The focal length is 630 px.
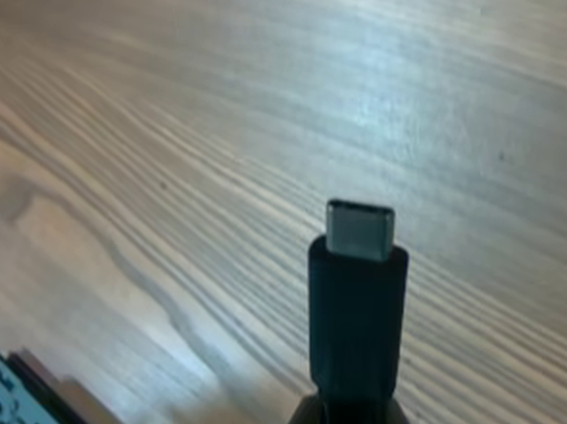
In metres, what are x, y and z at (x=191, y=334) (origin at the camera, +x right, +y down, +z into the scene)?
(-0.063, 0.085, 0.445)

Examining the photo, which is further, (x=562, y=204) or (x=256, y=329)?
(x=256, y=329)

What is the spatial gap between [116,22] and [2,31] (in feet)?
0.512

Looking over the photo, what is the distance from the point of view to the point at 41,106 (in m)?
0.580

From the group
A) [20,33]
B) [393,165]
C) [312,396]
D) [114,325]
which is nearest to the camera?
[312,396]

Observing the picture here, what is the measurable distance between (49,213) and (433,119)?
0.341m

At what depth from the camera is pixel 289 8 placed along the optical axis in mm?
450

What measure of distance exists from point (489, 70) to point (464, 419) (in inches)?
7.96

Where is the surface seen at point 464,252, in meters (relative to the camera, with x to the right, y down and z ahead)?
(0.104, 0.023, 0.350)

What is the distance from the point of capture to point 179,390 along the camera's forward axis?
44.2cm

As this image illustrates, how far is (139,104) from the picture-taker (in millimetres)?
515

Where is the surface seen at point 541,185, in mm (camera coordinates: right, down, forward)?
(143, -15, 333)

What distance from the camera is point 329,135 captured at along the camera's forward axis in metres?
0.413

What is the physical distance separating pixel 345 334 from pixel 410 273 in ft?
0.948

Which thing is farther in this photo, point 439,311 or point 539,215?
point 439,311

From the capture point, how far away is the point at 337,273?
0.275ft

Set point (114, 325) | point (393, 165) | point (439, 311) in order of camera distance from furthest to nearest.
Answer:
point (114, 325), point (393, 165), point (439, 311)

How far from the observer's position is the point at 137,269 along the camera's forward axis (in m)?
0.483

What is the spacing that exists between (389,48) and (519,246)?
155mm

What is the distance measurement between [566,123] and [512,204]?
0.177ft

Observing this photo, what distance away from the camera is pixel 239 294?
0.430 metres

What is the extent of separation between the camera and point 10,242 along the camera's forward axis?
569mm

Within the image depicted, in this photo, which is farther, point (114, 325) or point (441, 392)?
point (114, 325)
